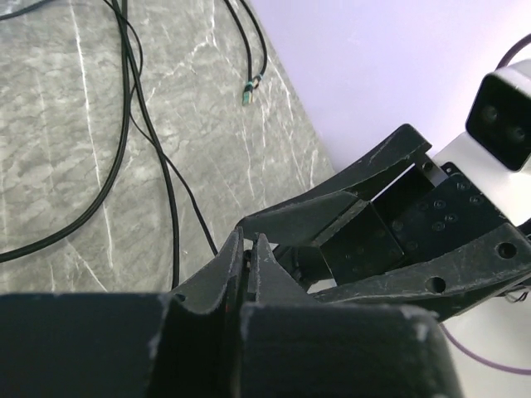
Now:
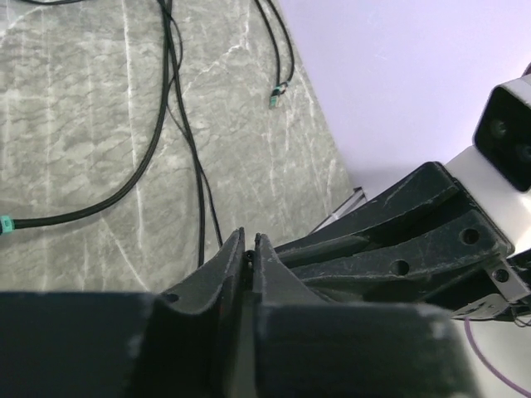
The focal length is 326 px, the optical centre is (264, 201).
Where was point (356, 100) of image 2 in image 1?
[333, 87]
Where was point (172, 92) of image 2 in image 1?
[134, 101]
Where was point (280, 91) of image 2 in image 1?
[253, 86]
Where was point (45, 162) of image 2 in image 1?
[0, 192]
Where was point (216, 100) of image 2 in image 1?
[184, 104]
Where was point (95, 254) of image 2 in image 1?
[63, 279]
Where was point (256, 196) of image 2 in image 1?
[234, 198]
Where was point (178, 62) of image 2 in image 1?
[139, 68]
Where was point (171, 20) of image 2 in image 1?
[127, 24]
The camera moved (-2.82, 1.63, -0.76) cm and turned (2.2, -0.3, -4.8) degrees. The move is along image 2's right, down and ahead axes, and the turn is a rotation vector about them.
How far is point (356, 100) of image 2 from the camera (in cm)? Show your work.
Match in image 1: (333, 87)
Lens distortion: small
Without the rotation = (333, 87) rotated by (-2.2, 0.3, 4.8) degrees = (343, 107)
Parallax in x = 343 - 356 = -13 px
Pixels from centre = 343 - 264 = 79 px
Depth = (focal length * move right - pixels from centre * move ahead) / parallax = (326 * (-2.82) - 79 * (-0.76)) / (-13) = (-919.32 - (-60.04)) / (-13) = -859.28 / (-13) = 66.1 cm
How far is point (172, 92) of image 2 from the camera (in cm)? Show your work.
Match in image 1: (134, 101)
Lens distortion: small
Without the rotation = (134, 101) rotated by (-2.2, 0.3, 4.8) degrees = (146, 104)
Parallax in x = 146 - 172 = -26 px
Pixels from centre = 146 - 264 = -118 px
Depth = (focal length * move right - pixels from centre * move ahead) / parallax = (326 * (-2.82) - (-118) * (-0.76)) / (-26) = (-919.32 - 89.68) / (-26) = -1009 / (-26) = 38.8 cm
